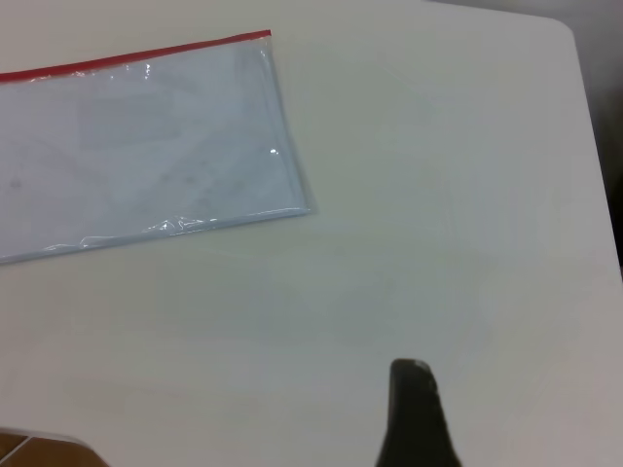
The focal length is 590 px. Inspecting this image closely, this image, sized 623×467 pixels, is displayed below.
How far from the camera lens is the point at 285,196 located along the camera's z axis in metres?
0.563

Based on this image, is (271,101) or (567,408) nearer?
(567,408)

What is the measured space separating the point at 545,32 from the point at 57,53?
0.555m

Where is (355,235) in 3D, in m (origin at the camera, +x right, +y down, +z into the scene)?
(0.046, -0.002, 0.546)

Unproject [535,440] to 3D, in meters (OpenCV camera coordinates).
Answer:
(0.177, 0.156, 0.461)

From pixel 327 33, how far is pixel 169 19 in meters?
0.179

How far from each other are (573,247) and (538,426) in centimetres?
17.8

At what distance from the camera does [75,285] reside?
19.79 inches

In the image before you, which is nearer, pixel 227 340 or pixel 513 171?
pixel 227 340

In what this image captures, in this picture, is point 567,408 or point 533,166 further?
point 533,166

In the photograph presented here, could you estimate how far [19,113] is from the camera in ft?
1.946

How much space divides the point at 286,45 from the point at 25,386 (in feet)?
1.434

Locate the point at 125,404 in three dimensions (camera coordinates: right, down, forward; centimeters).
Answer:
(-13.8, 12.7, 45.5)

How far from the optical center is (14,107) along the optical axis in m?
0.596

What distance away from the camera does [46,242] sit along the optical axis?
52.1cm

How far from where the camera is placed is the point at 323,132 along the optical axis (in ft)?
1.989

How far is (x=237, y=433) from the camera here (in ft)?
1.473

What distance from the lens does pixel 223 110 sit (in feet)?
2.008

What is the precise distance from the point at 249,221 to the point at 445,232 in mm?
183

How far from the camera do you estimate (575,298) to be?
20.81 inches

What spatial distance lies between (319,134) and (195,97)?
0.136 meters
